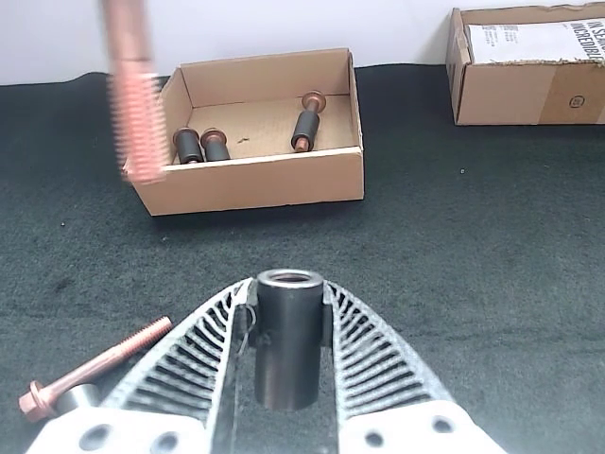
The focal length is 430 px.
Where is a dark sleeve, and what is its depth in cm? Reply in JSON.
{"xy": [288, 341], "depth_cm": 11.5}
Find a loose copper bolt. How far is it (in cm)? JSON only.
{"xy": [108, 357], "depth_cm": 22.7}
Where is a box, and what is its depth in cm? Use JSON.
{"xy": [255, 184], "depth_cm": 28.5}
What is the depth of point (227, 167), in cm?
27.2
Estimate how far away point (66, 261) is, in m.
0.295
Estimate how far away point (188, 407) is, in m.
0.083
